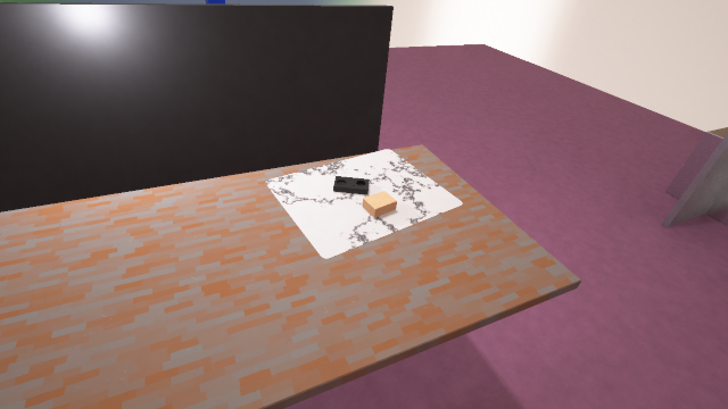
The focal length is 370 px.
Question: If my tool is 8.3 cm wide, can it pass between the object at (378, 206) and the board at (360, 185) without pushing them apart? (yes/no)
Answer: No.

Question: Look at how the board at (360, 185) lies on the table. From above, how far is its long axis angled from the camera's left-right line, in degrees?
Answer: 4°.

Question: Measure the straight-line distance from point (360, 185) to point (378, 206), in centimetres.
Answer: 13.4 cm.

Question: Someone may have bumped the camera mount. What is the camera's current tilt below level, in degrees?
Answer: 37°.

